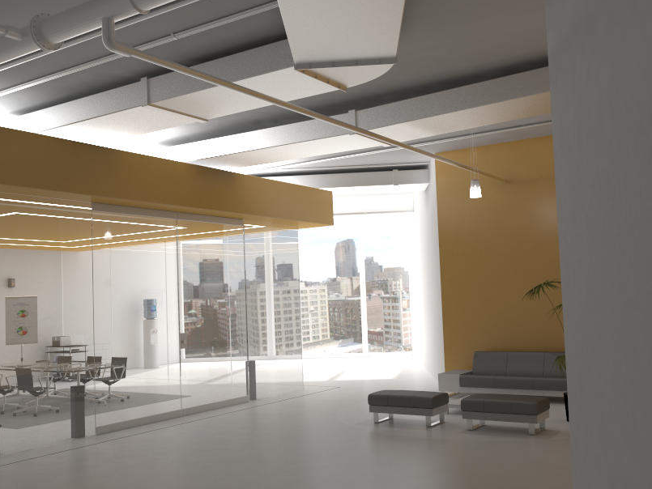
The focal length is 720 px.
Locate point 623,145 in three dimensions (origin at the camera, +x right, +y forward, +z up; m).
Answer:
(1.73, 4.25, 0.58)

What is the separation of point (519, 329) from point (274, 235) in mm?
4825

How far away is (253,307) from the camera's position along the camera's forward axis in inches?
516

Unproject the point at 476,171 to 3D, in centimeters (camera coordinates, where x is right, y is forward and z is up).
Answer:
(245, 1181, 119)

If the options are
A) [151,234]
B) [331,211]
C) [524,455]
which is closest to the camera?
[524,455]

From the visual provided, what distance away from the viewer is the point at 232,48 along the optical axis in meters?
7.71

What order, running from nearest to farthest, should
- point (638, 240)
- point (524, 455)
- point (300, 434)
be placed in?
point (638, 240) → point (524, 455) → point (300, 434)

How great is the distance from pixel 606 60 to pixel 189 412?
8917 mm

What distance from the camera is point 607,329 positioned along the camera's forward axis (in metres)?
4.62

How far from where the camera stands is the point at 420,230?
57.1 feet

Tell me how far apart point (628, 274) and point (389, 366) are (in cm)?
1454

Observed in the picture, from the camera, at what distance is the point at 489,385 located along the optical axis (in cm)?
1197

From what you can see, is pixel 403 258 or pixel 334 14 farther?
pixel 403 258

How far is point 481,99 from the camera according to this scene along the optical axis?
8.80 metres

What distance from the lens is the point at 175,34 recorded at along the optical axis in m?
7.18

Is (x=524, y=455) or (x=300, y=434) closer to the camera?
(x=524, y=455)

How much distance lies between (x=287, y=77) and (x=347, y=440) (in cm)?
452

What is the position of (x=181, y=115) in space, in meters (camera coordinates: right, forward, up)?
(-1.76, 8.73, 1.57)

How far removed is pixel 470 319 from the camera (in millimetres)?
13339

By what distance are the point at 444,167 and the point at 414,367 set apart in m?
6.25

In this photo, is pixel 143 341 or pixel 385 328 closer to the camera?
pixel 143 341

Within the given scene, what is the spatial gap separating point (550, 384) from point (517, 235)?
2812mm

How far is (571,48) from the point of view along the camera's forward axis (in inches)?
203
